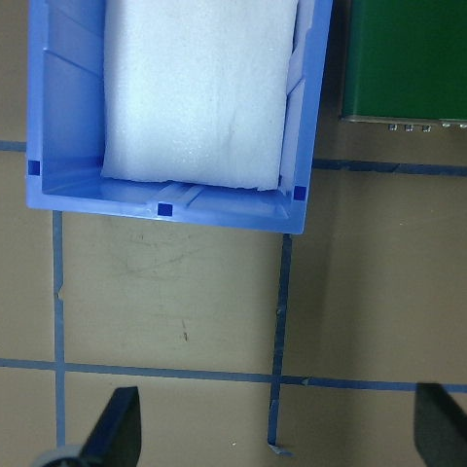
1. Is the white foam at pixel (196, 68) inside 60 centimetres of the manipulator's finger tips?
yes
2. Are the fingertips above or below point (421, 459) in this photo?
above
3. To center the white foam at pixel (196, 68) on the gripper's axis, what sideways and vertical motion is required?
5.3 centimetres to the left, 17.7 centimetres up
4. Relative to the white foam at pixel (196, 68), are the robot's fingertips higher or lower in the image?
lower
